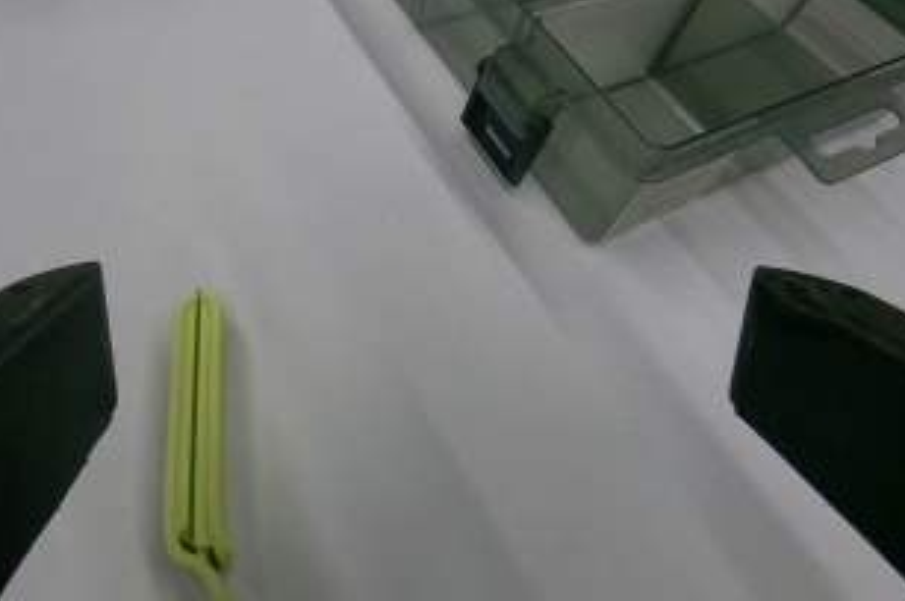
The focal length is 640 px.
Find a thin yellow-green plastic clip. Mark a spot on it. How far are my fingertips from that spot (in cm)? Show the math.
Where the fingertips would meet: at (418, 284), depth ≈ 11.2 cm
Thin yellow-green plastic clip: at (196, 540), depth ≈ 12.0 cm
Ahead = object depth − fingertip depth = 12.0 − 11.2 = 0.8 cm
Right of the fingertips ≈ -4.1 cm
Down from the fingertips ≈ 4.9 cm
Total distance = √(ahead² + right² + down²) = √(0.8² + (-4.1)² + 4.9²) = 6.4 cm
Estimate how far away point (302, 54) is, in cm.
20.5
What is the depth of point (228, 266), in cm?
16.2
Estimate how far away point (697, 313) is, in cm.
16.6
